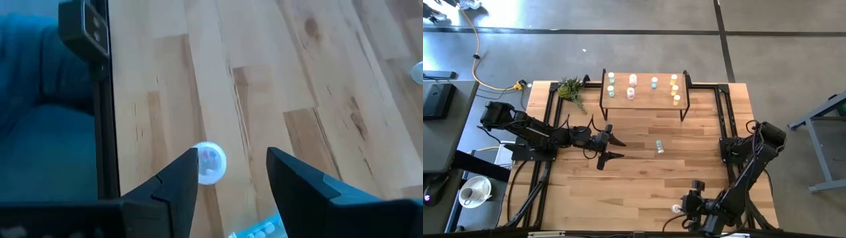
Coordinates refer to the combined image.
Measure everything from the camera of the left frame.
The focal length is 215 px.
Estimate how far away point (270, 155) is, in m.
0.102
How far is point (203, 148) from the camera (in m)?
0.222
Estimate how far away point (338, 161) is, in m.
0.225
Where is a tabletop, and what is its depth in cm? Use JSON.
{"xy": [284, 73], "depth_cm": 25.1}
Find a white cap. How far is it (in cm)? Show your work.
Position in the image: (210, 162)
Opposite edges: (208, 141), (214, 183)
Apparent size = √((214 - 208)² + (183 - 141)²) = 42 px
Physical size ≈ 4.3 cm
Distance = focal length · physical size / apparent size = 215 · 4.3 / 42 = 22.0 cm
